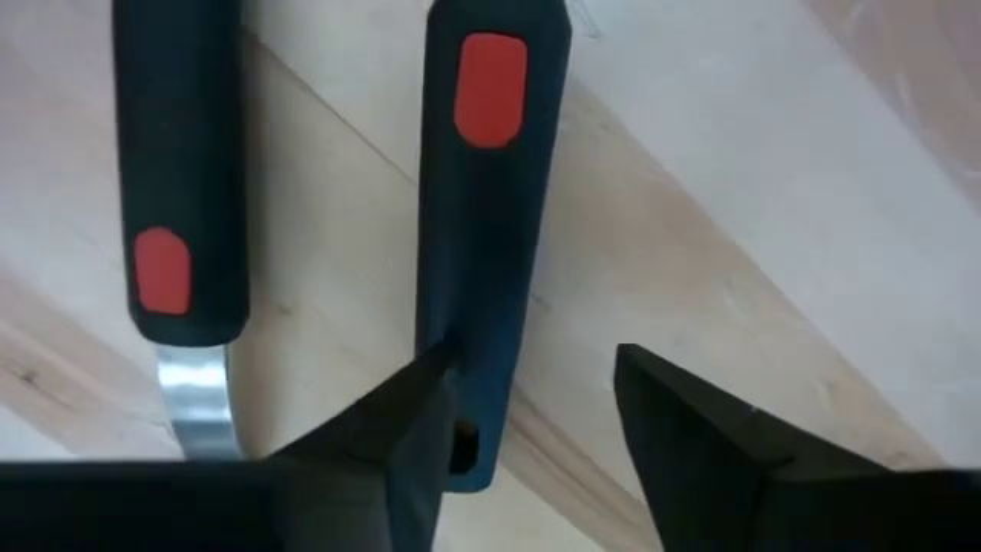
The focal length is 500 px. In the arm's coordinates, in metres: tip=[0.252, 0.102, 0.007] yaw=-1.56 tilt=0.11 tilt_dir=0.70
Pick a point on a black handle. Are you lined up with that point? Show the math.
Black handle: at (175, 36)
Where the gripper would land: (537, 326)
Offset right in the image ≈ -0.073 m
Offset up in the image ≈ 0.067 m
Image right, in the arm's axes = (cos(yaw), sin(yaw)) = (cos(-1.56), sin(-1.56)) = (0.011, -1.000)
Image up, in the arm's axes = (-sin(yaw), cos(yaw)) = (1.000, 0.011)
Move = offset right * image right + offset up * image up = -0.073 * (0.011, -1.000) + 0.067 * (1.000, 0.011) = (0.066, 0.074) m
Target = tip + move = (0.252, 0.102) + (0.066, 0.074) = (0.318, 0.176) m
Distance to move = sqrt(0.066^2 + 0.074^2) = 0.099 m
Lined up (within 0.02 m)? 0.099 >= 0.02, so no
